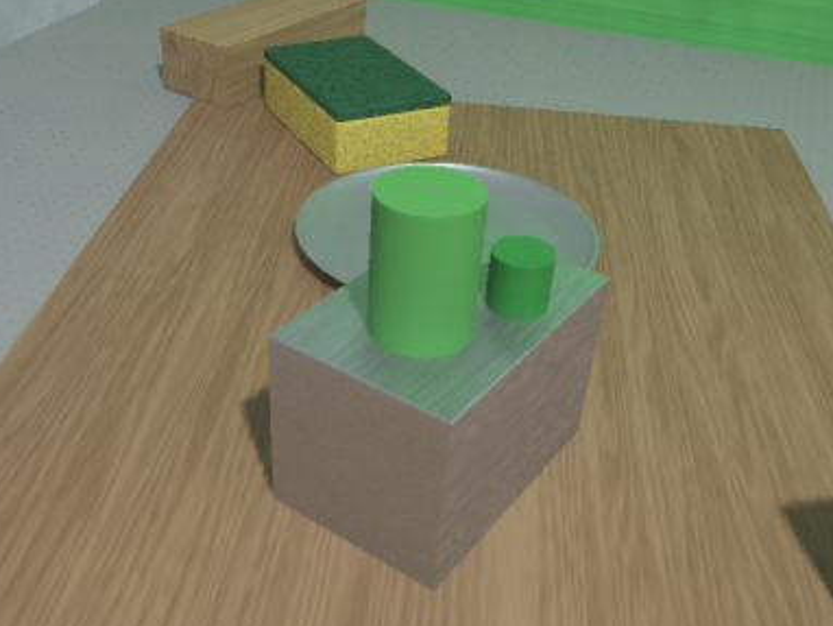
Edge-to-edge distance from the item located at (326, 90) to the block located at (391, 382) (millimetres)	171 mm
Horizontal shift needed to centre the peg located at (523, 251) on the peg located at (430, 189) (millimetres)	34 mm
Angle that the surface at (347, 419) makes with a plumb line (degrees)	0°
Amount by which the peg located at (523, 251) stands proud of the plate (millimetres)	18 mm
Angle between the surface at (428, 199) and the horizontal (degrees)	0°
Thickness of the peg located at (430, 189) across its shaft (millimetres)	32 mm
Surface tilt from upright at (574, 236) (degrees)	65°
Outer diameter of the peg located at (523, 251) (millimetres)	20 mm
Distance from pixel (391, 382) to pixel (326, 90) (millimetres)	296 mm
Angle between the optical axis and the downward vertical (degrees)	57°
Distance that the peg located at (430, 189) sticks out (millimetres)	45 mm
